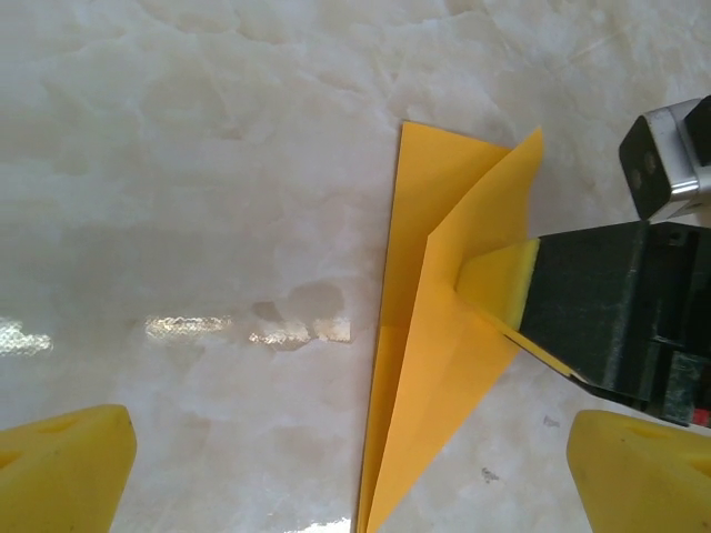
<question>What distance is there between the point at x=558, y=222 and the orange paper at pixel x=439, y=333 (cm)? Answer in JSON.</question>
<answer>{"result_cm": 12}</answer>
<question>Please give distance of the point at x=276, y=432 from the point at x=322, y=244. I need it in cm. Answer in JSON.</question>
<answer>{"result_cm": 8}</answer>
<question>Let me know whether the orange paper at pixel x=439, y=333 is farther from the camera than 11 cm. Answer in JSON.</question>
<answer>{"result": true}</answer>
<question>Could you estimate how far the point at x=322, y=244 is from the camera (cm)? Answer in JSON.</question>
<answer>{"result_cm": 18}</answer>
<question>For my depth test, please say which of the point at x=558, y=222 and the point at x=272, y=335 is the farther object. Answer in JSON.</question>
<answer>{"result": "point at x=558, y=222"}</answer>
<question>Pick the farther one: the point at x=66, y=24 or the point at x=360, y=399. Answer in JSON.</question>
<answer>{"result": "point at x=360, y=399"}</answer>
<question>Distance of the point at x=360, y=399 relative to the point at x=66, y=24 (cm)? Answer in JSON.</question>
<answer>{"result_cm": 17}</answer>
